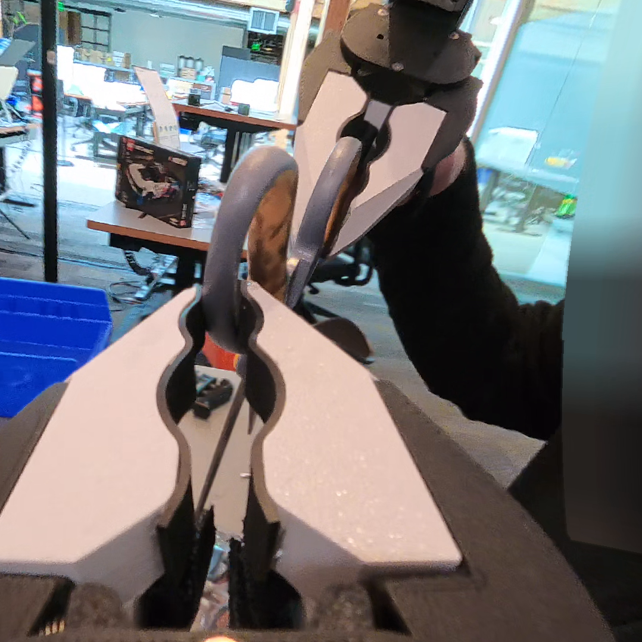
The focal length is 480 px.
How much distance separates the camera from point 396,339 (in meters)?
2.99

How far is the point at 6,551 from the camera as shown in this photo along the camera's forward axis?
0.182 feet

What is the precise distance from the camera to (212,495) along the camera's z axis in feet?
1.70

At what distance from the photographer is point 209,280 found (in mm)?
118

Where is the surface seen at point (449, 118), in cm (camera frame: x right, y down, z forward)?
(5.9, -10.1, 26.6)

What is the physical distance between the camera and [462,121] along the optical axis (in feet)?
0.88

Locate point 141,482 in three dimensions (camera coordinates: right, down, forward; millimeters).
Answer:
(-28, 25, 69)

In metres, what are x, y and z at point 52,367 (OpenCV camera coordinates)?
(-0.314, 0.054, 0.499)

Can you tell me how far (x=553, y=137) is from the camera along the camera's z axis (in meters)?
3.81

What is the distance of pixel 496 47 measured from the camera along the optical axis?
397.9 centimetres

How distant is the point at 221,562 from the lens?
1.443 ft

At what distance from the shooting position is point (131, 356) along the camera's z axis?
0.10 metres
